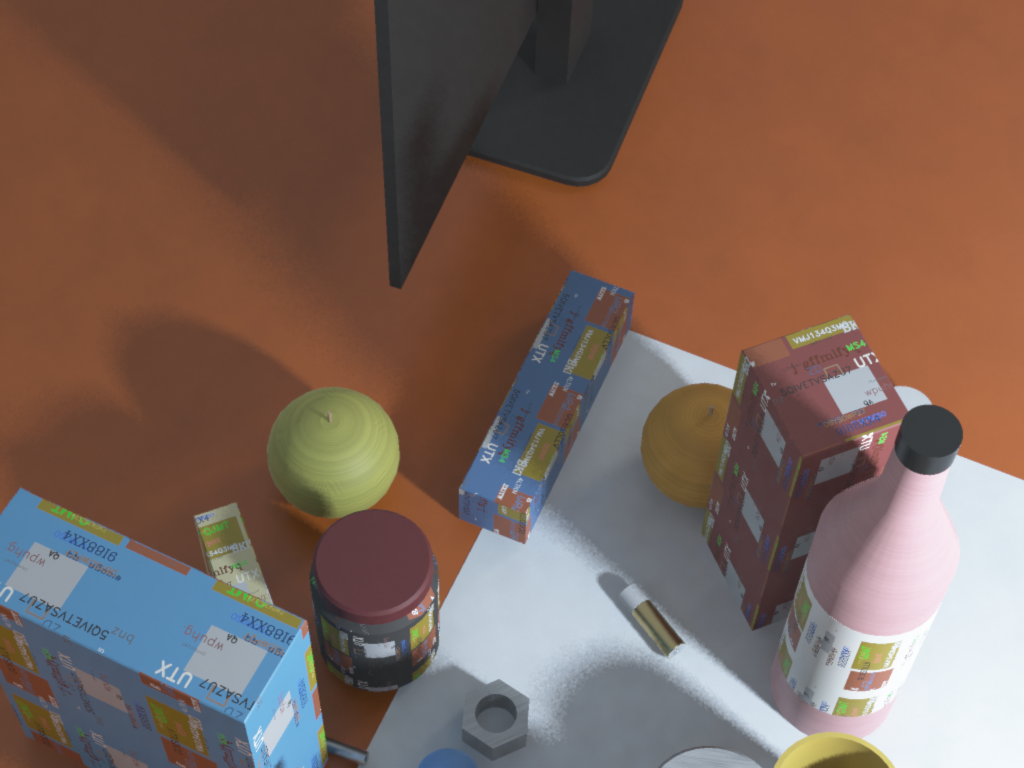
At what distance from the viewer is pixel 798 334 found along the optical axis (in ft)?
3.53

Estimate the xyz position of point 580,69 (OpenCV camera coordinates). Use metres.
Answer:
(0.051, -0.233, 1.445)

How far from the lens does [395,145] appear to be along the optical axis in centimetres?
113.9

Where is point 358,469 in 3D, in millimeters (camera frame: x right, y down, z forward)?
(-94, 52, 1196)

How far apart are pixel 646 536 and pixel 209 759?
13.48 inches

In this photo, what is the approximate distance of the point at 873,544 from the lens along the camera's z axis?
100.1cm

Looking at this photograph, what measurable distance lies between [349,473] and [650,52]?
1.467 ft

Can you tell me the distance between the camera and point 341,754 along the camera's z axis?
115.6 cm

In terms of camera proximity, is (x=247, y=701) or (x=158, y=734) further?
(x=158, y=734)

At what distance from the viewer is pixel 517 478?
1.22 m

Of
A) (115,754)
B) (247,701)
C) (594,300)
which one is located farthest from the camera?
(594,300)

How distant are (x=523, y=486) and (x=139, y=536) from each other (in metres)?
0.25

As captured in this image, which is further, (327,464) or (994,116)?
(994,116)

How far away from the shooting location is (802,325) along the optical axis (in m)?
1.34

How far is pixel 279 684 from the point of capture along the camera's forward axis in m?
0.99

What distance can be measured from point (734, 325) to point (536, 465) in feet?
0.65

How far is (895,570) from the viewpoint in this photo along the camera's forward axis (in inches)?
39.54
